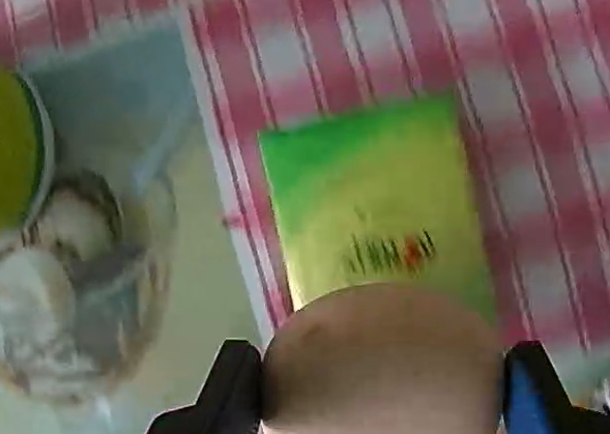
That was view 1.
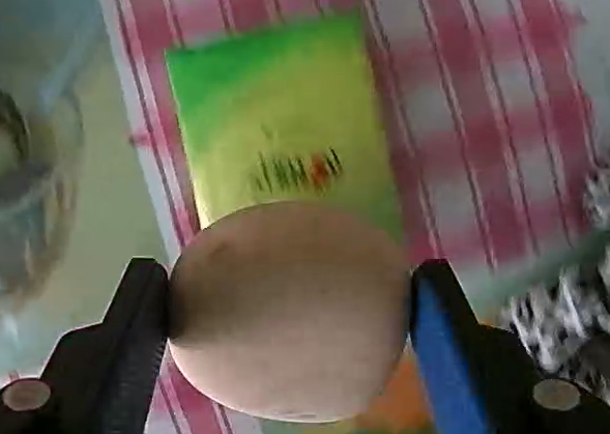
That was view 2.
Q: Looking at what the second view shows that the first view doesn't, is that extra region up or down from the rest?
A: down
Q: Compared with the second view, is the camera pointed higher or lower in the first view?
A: higher
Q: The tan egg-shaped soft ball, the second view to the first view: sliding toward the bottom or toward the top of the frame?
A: toward the bottom
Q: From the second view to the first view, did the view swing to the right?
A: no
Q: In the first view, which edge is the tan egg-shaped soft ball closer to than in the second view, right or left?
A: right
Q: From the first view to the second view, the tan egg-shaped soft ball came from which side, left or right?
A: right
